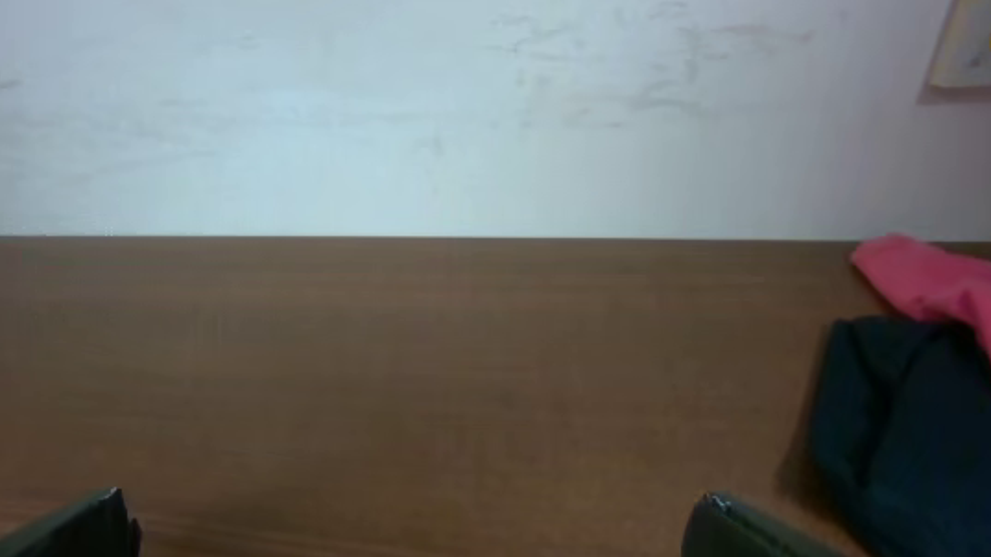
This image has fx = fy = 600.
Prompt: would 40 cm of forward travel leave the gripper short of the navy cloth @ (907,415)
(Y/N)
Response: N

Prompt: Please say if the navy cloth is on the left or right of the tool.
Response: right

